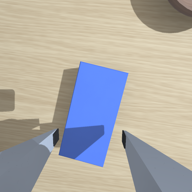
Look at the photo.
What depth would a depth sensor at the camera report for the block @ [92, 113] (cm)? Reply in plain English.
16.8 cm.
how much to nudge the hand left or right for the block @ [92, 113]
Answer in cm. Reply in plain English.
Estimate: 0.1 cm to the right.
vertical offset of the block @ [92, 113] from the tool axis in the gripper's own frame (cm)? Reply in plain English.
A correction of 1.4 cm up.
